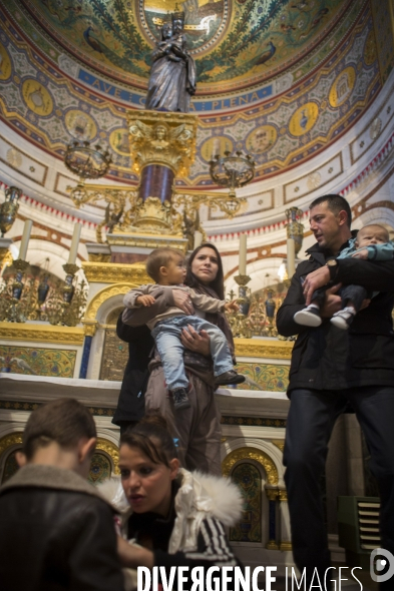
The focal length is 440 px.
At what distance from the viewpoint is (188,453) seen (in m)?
1.71

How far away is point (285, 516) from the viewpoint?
6.92 ft

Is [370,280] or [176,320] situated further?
[176,320]

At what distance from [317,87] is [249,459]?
408 inches

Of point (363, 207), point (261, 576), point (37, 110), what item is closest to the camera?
point (261, 576)

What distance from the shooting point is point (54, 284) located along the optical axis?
31.5 ft

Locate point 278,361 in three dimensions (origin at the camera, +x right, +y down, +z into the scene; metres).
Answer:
(0.67, 0.54, 3.64)

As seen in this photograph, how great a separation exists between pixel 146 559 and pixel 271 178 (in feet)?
34.8

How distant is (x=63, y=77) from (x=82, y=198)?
745 centimetres

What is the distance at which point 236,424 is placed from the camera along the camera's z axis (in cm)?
234

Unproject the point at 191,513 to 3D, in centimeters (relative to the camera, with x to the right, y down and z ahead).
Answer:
(-1, 59, 119)

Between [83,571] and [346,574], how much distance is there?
4.85 ft

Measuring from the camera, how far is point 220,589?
1.00 m

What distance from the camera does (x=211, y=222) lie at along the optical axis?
426 inches

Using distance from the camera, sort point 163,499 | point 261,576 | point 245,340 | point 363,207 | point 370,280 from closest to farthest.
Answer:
point 163,499
point 370,280
point 261,576
point 245,340
point 363,207

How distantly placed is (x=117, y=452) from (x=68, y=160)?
422cm

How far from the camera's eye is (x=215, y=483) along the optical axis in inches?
50.0

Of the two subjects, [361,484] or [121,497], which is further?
[361,484]

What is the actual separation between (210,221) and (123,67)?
509cm

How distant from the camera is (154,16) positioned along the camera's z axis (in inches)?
445

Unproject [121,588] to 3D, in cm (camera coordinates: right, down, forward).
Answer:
(-13, 49, 74)

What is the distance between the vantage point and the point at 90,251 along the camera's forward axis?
4.58 meters

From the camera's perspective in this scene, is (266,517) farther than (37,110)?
No
